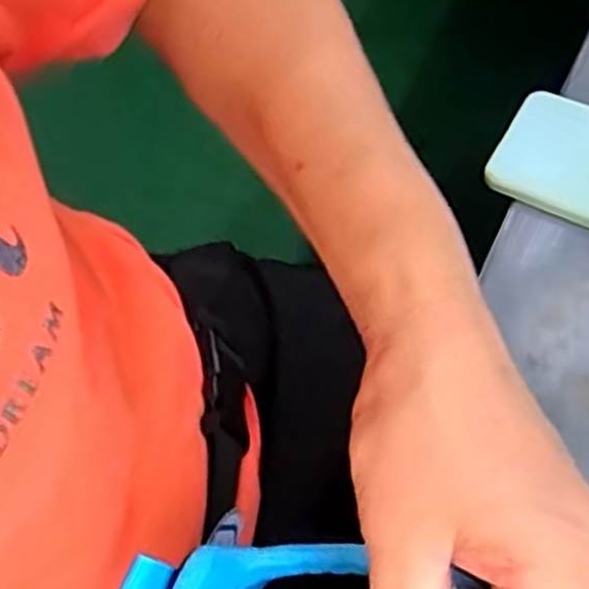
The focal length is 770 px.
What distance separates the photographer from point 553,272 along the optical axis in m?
0.416

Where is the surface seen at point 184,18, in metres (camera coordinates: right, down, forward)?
(-0.039, -0.101, 0.278)

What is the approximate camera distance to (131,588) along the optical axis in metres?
0.261

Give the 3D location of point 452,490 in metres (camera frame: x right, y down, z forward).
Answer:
(0.041, 0.049, 0.199)

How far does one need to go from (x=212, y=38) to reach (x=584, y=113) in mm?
281

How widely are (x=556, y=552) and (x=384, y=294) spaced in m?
0.079

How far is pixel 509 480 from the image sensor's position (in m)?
0.196

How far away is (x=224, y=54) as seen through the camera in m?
0.265

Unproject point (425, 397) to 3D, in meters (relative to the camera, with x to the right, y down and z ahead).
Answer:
(0.035, 0.026, 0.202)

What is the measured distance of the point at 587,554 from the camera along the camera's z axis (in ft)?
0.639

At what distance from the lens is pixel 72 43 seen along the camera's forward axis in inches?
11.38

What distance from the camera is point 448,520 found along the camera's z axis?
20.0 centimetres

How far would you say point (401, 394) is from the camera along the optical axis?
0.680 feet

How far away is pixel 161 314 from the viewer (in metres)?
0.370
